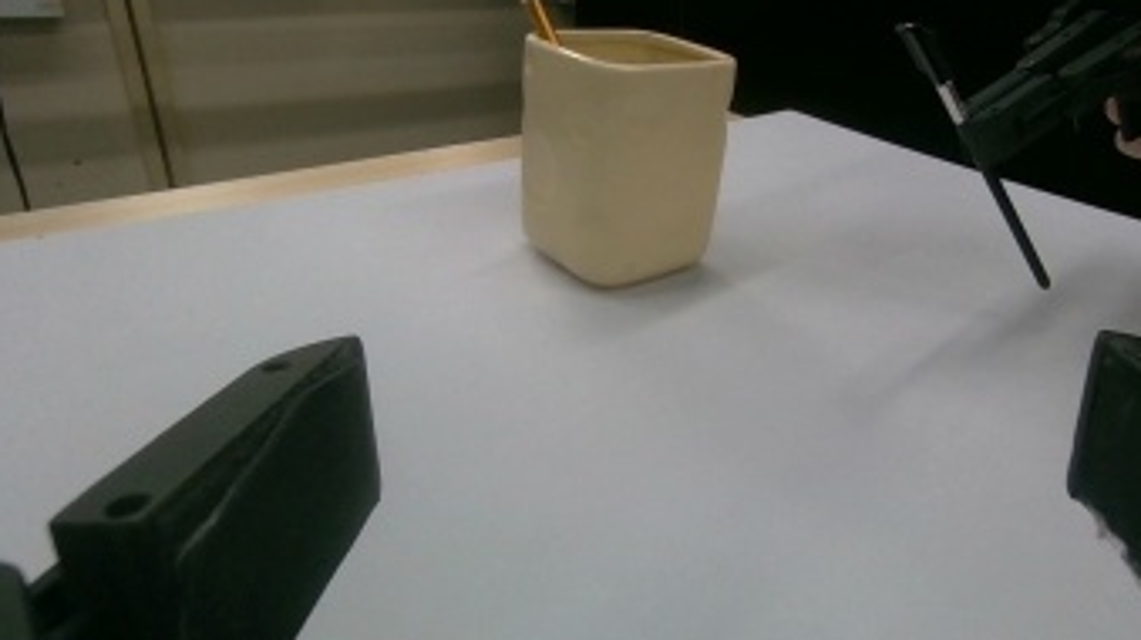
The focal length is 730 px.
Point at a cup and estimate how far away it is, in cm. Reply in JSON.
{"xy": [620, 153], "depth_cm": 32.5}
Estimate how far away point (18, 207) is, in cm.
119.0
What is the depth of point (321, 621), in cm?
19.2
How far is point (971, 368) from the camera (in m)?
0.337
